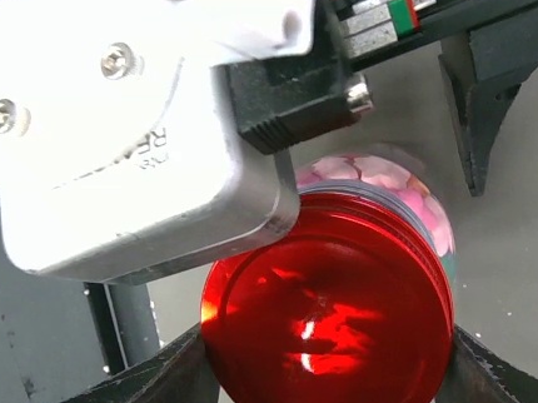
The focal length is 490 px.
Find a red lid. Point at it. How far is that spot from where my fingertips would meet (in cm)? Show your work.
Where the fingertips would meet: at (329, 332), depth ≈ 14.9 cm
Red lid: at (329, 321), depth ≈ 11.9 cm
Forward = object depth − fingertip depth = 11.9 − 14.9 = -3.0 cm
Right of the fingertips ≈ 0.1 cm
Down from the fingertips ≈ -0.7 cm
Total distance = √(forward² + right² + down²) = √((-3.0)² + 0.1² + (-0.7)²) = 3.1 cm
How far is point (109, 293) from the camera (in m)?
0.309
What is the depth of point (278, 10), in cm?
6.1
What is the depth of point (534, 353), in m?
0.271
